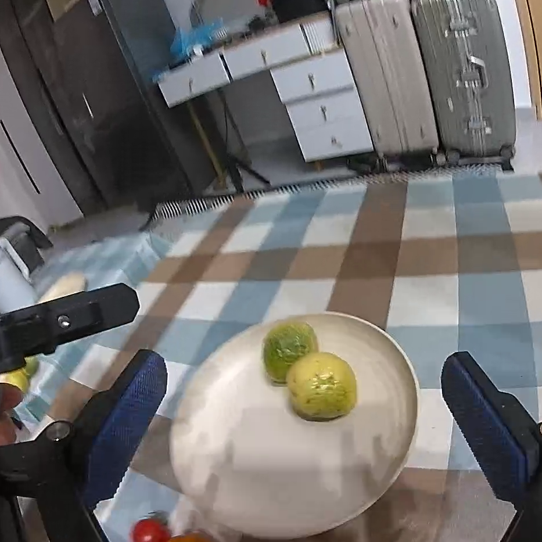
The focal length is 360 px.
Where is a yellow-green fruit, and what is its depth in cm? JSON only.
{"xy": [321, 380], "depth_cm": 24.7}
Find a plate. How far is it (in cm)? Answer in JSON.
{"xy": [266, 471], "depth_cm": 24.4}
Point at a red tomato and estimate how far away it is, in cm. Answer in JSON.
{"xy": [150, 534], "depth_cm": 19.1}
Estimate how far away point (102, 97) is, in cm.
182.8
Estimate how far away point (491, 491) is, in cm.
17.7
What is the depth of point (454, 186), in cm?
47.5
